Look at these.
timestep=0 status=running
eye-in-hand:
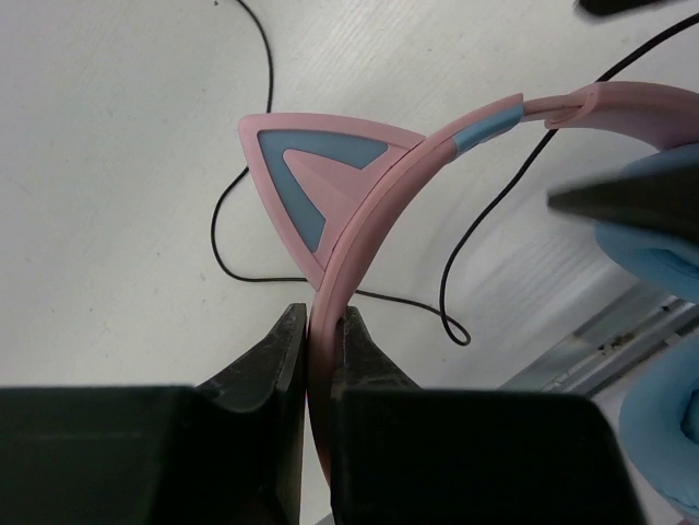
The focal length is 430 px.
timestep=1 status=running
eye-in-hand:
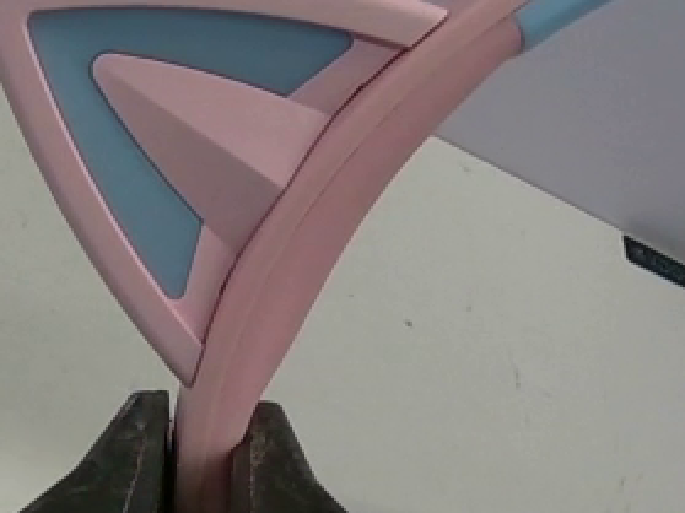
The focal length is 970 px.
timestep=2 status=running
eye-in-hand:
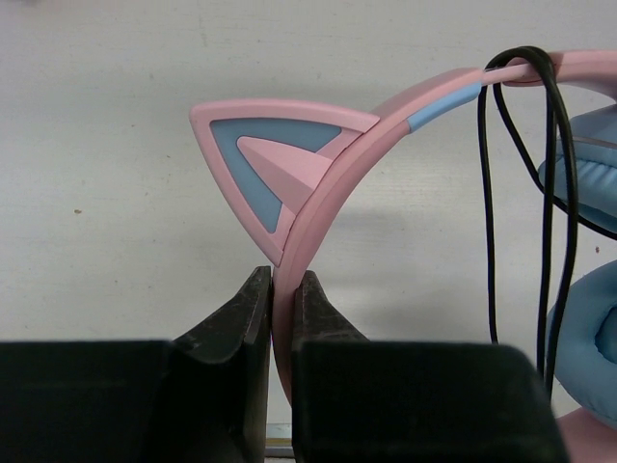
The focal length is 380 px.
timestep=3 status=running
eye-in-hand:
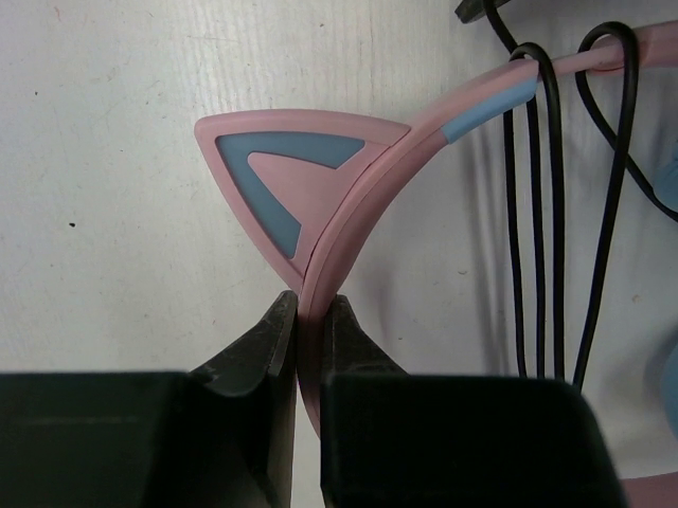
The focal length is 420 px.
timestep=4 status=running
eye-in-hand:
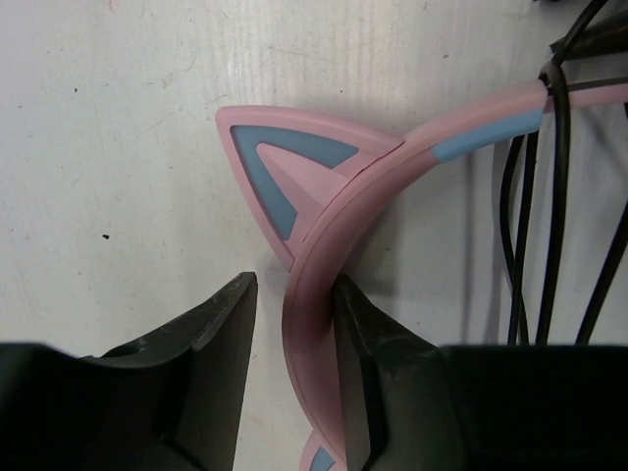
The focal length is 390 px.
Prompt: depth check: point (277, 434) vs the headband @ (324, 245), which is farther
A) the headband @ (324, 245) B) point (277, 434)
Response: B)

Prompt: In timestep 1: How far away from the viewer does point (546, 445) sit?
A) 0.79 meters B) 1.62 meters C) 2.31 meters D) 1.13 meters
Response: A)

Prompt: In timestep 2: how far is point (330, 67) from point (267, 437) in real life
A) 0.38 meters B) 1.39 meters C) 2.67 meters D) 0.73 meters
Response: A)

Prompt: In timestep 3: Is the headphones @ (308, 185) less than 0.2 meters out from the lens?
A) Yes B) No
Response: A)

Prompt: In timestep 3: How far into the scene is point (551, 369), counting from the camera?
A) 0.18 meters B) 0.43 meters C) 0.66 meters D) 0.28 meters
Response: A)

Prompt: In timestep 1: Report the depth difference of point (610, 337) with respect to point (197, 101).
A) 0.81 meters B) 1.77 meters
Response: A)

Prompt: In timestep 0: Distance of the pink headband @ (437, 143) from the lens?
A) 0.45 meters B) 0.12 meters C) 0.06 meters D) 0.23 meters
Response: B)

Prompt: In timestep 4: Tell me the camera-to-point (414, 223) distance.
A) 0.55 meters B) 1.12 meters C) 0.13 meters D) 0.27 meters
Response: C)

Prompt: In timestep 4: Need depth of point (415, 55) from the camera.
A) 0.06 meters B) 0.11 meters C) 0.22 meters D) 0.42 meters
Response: B)

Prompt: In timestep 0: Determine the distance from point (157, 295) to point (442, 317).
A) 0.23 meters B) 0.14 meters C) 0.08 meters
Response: A)

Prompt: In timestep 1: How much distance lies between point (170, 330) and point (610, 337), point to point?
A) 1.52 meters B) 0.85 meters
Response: B)

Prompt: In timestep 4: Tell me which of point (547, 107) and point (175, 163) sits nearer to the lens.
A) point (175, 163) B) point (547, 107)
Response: B)

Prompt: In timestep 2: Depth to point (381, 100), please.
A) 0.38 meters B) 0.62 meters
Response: A)

